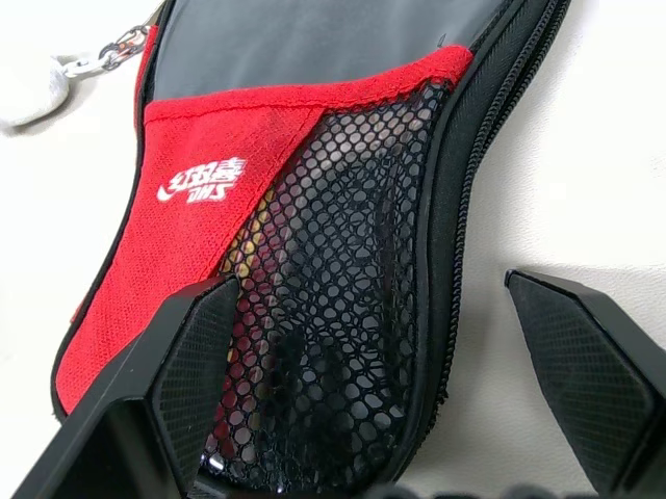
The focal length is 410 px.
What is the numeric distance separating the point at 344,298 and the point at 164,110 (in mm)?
111

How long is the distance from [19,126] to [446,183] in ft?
0.827

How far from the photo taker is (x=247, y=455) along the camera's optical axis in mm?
91

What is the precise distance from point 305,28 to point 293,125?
49 millimetres

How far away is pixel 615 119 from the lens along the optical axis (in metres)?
0.111

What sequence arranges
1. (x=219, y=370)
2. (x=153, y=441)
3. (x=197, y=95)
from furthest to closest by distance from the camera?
(x=197, y=95) > (x=219, y=370) > (x=153, y=441)

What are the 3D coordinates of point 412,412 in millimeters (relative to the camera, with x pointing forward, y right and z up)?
(82, 17, -33)

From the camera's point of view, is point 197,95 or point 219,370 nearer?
point 219,370

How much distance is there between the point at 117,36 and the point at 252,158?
0.170m

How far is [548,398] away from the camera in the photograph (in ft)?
0.274

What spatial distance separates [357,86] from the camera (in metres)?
0.123

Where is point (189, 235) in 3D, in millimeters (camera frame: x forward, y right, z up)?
(126, -42, 4)

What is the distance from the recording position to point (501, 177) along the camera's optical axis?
0.116m

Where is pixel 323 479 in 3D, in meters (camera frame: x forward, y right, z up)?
(0.084, -0.001, -0.048)

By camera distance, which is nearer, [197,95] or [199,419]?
[199,419]

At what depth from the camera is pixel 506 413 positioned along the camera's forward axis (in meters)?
0.095

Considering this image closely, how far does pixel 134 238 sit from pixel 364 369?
9.1 centimetres

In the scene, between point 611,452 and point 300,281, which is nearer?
point 611,452

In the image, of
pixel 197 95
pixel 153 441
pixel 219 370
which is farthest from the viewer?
pixel 197 95

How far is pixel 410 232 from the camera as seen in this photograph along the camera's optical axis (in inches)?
3.67

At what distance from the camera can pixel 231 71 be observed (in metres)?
0.155

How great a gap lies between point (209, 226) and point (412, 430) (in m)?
0.080

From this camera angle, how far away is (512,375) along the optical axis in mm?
98
